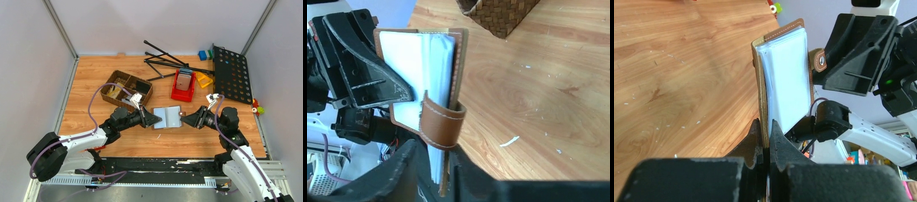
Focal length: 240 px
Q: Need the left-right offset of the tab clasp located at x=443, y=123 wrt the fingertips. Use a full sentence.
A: The TCP must translate sideways to align with the tab clasp located at x=443, y=123, by 0.6 cm right.
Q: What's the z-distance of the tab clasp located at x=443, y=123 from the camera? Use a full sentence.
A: From where the picture was taken, the tab clasp located at x=443, y=123 is about 12.5 cm away.
